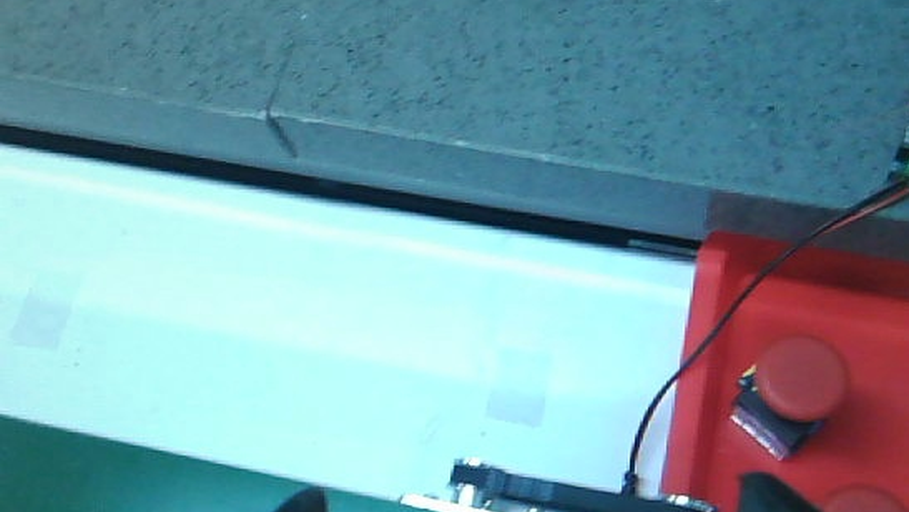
Please work out how wide the red button near column 800, row 378 is. (in millimetres) Digits only. 36
